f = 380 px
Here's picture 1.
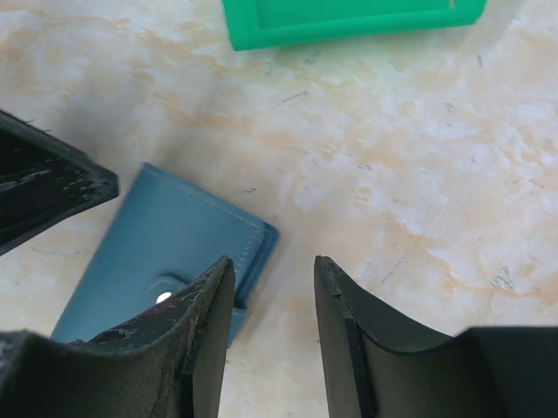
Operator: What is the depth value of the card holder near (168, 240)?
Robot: roughly 7.2 inches
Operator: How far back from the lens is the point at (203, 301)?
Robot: roughly 3.8 inches
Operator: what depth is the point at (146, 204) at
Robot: roughly 7.3 inches
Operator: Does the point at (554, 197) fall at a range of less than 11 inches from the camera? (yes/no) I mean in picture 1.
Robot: yes
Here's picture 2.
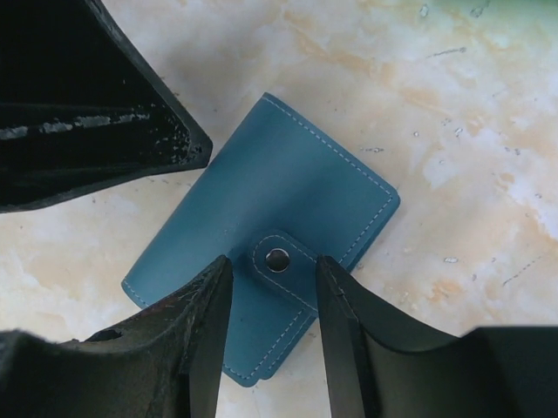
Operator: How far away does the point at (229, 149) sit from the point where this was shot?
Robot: roughly 6.3 inches
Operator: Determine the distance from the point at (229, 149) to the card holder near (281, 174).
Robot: roughly 1.0 inches
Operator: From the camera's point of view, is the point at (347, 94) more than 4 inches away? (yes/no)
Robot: yes
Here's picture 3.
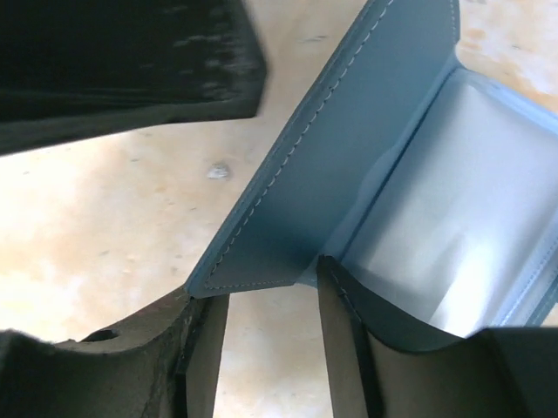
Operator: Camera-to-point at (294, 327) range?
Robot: roughly 6.3 inches
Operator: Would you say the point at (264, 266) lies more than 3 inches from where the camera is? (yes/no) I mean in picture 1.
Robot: yes
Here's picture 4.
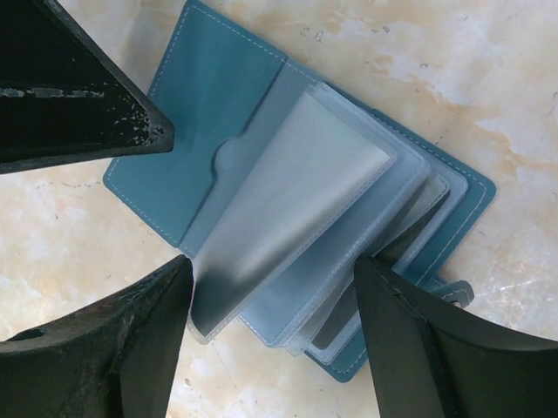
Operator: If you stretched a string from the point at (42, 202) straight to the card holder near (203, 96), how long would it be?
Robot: roughly 4.7 inches
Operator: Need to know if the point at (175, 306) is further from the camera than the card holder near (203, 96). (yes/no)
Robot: no
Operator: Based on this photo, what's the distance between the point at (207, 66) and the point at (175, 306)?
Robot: roughly 4.4 inches
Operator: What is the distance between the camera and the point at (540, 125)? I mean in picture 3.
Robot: roughly 5.4 inches
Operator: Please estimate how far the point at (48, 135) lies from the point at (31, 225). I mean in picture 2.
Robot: roughly 3.8 inches
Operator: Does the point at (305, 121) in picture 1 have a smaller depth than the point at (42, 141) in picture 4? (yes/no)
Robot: no
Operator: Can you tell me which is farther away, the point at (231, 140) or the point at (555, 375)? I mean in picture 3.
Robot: the point at (231, 140)
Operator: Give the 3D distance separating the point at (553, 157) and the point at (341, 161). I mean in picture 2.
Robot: roughly 4.0 inches
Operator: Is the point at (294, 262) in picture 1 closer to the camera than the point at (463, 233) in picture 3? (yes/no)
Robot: no
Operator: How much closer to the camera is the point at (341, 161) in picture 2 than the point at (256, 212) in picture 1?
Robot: 1.8 inches
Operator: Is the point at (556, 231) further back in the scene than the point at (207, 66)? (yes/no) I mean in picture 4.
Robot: no
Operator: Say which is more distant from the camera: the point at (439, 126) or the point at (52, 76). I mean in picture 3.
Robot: the point at (439, 126)
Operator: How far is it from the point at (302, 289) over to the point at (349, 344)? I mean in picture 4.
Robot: roughly 1.6 inches
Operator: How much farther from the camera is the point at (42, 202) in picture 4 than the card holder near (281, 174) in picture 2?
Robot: 2.4 inches
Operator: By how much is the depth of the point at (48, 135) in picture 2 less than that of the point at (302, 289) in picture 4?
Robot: 1.3 inches
